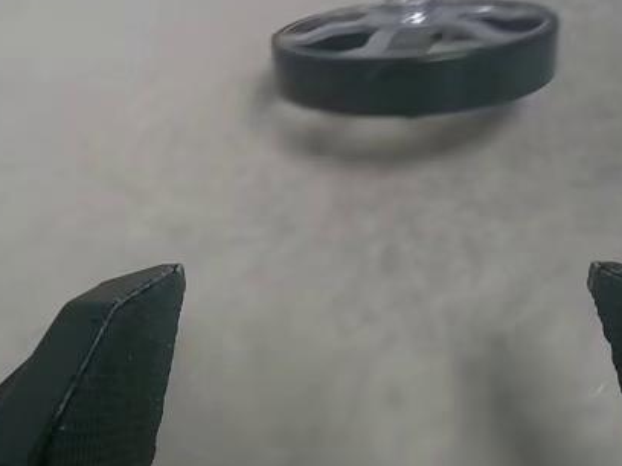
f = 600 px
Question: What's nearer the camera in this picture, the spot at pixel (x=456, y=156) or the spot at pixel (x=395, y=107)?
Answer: spot at pixel (x=395, y=107)

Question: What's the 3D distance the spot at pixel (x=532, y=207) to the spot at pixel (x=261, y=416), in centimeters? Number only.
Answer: 8.0

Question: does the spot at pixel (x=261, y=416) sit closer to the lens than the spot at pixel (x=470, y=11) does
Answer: yes

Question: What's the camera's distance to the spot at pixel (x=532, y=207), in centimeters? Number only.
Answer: 14.1

